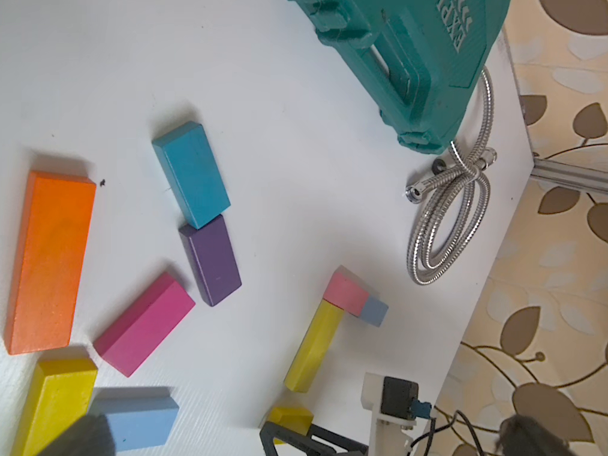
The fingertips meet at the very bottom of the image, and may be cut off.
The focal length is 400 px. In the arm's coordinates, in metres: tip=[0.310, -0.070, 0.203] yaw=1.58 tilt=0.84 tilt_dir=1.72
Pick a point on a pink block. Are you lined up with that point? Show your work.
Pink block: at (345, 290)
Going straight down, the gripper lands at: (53, 229)
Error right in the image ≈ 0.242 m
Error up in the image ≈ -0.141 m
Image right, in the arm's axes = (cos(yaw), sin(yaw)) = (cos(1.58), sin(1.58)) = (-0.009, 1.000)
Image up, in the arm's axes = (-sin(yaw), cos(yaw)) = (-1.000, -0.009)
Move = error right · image right + error up · image up = 0.242 · (-0.009, 1.000) + (-0.141) · (-1.000, -0.009) = (0.139, 0.243) m
Goal = tip + move = (0.310, -0.070) + (0.139, 0.243) = (0.449, 0.173) m
Distance to move = √(0.139² + 0.243²) = 0.280 m
Lined up (within 0.02 m)? 0.280 ≥ 0.02, so no
